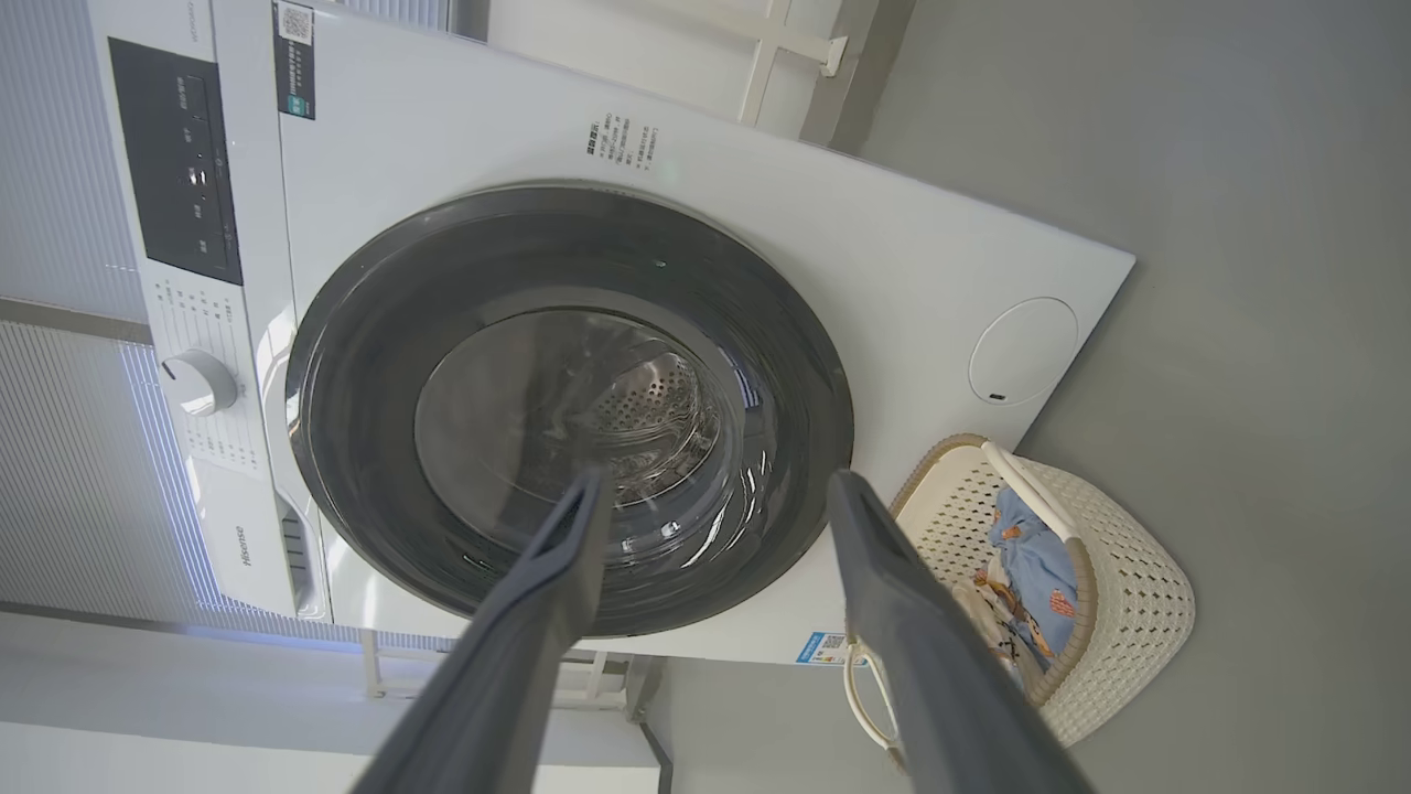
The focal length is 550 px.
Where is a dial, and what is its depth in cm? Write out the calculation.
Location: (198, 382)
Opposite edges: (187, 351), (211, 414)
Apparent span = √((211 − 187)² + (414 − 351)²) = 67 px
Real span ≈ 5.2 cm
Distance = focal length × real span ÷ apparent span = 550 × 5.2 ÷ 67 = 42.7 cm
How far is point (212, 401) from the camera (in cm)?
42.1
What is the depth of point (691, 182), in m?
0.391
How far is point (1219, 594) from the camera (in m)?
0.368
